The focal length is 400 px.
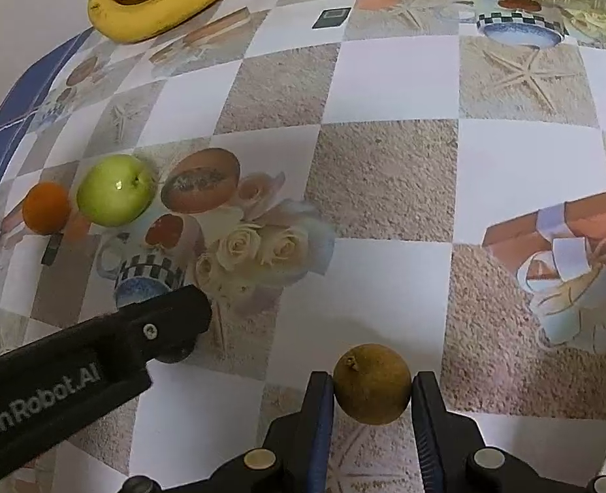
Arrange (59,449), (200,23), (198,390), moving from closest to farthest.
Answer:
1. (198,390)
2. (59,449)
3. (200,23)

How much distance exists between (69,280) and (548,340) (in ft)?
0.866

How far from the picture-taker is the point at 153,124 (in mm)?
255

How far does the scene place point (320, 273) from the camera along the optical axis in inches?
6.39

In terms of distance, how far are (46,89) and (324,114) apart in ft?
1.421

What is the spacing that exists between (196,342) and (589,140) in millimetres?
197

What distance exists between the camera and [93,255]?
228mm

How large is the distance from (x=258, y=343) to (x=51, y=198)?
0.193 meters

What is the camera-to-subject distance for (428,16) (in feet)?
0.670

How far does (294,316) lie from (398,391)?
0.060 meters

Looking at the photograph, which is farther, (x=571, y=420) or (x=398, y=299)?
(x=398, y=299)

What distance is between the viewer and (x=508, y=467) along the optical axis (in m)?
0.061

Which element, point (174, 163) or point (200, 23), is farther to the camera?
point (200, 23)

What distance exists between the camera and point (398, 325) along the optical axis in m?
0.142

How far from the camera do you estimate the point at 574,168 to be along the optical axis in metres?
0.137

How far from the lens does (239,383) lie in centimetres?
15.7

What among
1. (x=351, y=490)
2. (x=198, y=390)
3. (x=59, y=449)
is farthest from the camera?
(x=59, y=449)

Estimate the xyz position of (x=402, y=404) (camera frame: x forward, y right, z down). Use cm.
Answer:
(11.1, 2.9, 4.7)

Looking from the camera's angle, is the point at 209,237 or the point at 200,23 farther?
the point at 200,23

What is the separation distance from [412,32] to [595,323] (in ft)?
0.593

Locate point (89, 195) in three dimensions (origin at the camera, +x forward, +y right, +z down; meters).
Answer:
(0.201, -0.120, -0.030)

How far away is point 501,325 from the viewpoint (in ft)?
0.416

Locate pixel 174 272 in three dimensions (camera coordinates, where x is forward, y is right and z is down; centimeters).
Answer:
(19.4, -6.5, 1.2)
